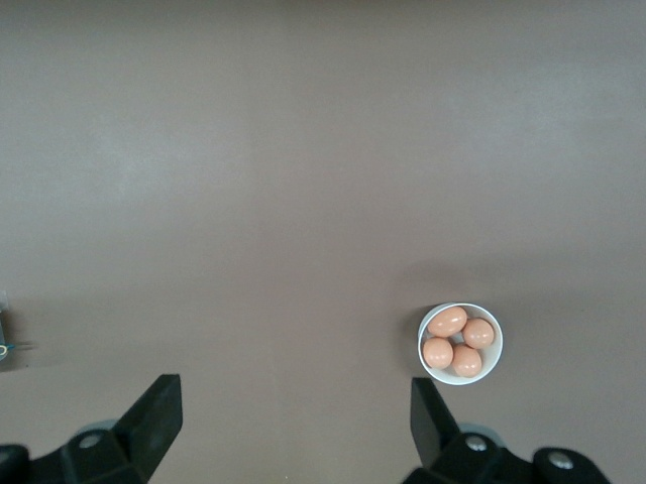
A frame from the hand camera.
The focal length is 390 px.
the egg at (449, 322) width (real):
1.4 inches.
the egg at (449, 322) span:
2.2 inches.
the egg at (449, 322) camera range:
21.0 inches.
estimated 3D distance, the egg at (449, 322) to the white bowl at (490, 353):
3.2 inches.
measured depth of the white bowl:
21.7 inches.
